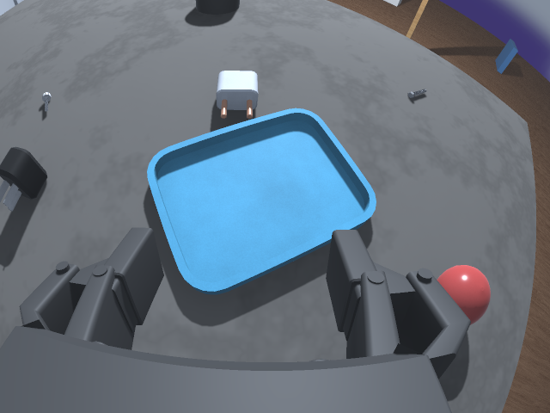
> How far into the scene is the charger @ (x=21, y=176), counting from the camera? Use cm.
13.6
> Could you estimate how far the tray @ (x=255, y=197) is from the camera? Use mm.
178
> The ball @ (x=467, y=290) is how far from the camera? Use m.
0.129
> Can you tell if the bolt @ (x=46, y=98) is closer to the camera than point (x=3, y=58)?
yes
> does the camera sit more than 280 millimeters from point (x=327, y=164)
no
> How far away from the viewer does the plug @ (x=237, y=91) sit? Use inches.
7.7
